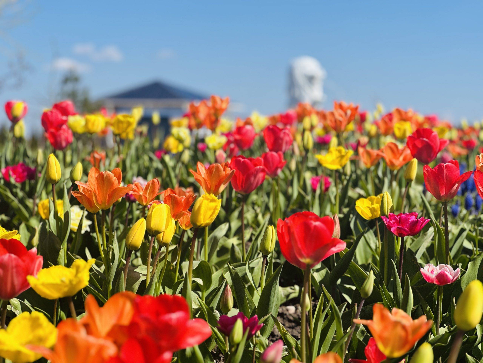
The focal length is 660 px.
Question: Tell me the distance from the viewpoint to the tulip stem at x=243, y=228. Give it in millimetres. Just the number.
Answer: 1140

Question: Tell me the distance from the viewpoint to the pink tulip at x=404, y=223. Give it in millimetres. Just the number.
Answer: 931

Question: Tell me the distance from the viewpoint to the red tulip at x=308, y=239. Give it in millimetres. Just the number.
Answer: 718

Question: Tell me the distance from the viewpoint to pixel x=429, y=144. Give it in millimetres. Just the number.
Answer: 1205

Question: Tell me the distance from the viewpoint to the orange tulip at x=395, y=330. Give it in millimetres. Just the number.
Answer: 643

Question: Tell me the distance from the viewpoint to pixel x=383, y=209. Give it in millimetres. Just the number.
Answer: 990

